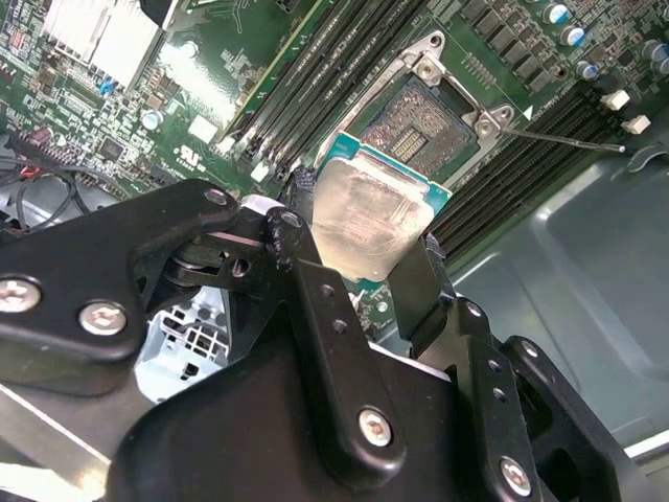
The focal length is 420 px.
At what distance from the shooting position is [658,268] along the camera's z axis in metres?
0.18

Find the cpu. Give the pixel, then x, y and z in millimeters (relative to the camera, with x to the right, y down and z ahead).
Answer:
(370, 214), at (13, -12, 144)

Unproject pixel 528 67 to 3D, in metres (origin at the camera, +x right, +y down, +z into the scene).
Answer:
(0.099, -0.092, 0.208)

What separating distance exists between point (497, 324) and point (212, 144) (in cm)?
19.3

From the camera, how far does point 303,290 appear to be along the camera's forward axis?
8.4 cm

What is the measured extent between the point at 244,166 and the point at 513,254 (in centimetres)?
17.2

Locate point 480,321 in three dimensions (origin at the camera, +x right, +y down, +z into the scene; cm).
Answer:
(4.1, 2.0, 11.5)

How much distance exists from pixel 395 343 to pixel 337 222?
7.09 inches

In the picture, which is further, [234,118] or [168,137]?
[168,137]

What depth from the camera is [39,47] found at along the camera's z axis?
0.21 m

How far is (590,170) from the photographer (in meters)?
0.24

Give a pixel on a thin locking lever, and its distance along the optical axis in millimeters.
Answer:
(551,138), 229 millimeters

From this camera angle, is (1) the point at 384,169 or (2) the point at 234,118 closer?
(1) the point at 384,169

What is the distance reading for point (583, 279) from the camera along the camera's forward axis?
209 millimetres

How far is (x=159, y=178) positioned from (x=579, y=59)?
24.1 cm

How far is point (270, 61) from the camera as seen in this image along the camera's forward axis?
0.698ft

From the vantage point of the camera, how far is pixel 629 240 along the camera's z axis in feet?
0.66

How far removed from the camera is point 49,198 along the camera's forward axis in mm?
265

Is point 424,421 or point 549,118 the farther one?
point 549,118
